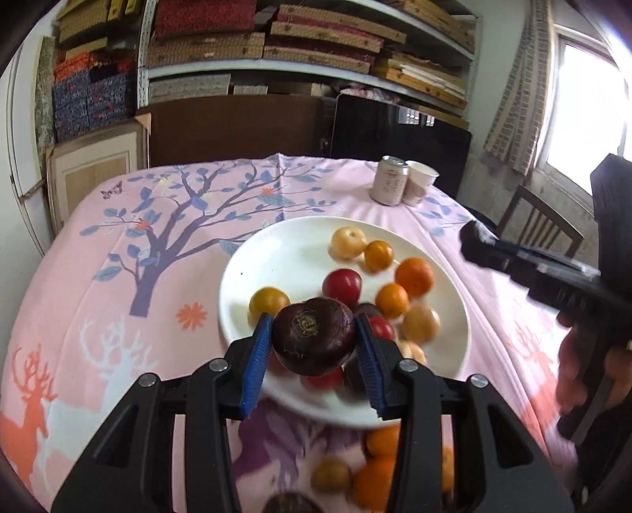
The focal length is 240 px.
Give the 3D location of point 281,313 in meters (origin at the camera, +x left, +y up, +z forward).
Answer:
(0.015, -0.027, 0.118)

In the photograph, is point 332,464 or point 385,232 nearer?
point 332,464

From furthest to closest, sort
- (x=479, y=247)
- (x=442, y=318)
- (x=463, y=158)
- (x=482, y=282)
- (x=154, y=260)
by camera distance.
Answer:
(x=463, y=158) > (x=482, y=282) > (x=154, y=260) > (x=442, y=318) > (x=479, y=247)

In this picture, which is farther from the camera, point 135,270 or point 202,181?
point 202,181

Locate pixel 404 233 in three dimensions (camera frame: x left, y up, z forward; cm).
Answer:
(-15.6, 4.5, 39.2)

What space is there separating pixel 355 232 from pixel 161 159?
3.437ft

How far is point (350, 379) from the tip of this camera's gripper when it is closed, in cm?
6.4

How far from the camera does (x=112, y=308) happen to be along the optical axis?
0.195m

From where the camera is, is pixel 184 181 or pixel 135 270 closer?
pixel 135 270

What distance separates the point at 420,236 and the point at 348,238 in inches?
7.05

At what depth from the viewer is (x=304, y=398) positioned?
0.526 ft

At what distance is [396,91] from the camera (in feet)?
3.478

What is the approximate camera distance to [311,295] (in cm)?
25.6

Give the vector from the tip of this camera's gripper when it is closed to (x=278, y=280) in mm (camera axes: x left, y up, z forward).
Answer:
(36, 12, 131)

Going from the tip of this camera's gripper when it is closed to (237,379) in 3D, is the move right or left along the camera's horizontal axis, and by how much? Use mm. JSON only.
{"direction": "left", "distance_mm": 26}

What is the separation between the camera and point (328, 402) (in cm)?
16.1

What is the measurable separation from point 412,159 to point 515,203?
2.207 ft

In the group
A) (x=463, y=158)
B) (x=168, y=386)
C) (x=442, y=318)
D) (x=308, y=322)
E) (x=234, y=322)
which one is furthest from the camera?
(x=463, y=158)

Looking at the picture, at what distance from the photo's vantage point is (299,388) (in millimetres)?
169

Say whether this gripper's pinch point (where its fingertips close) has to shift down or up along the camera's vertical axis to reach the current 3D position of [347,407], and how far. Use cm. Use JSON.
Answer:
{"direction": "down", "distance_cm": 7.7}

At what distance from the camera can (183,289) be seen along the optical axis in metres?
0.238

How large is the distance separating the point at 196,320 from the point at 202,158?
1.007 m

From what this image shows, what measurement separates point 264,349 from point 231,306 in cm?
11.2

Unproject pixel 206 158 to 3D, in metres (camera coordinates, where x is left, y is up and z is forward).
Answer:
(0.492, 0.470, 0.983)

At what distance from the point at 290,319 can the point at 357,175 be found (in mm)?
518

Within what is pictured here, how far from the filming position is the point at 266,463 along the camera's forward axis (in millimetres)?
130

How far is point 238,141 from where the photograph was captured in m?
0.993
